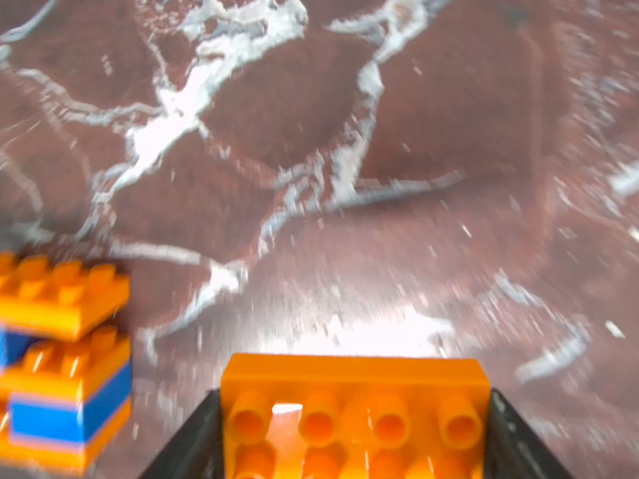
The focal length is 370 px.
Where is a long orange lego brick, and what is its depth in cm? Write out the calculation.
Location: (336, 429)
Edges: (224, 430), (483, 437)
Span in the image = √((483 - 224)² + (437 - 430)²) = 259 px
True span ≈ 5.9 cm
Depth = focal length · true span / span in the image = 370 · 5.9 / 259 = 8.4 cm
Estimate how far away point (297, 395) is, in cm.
8.6
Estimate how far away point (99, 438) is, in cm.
16.0
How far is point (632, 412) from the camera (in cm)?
16.9
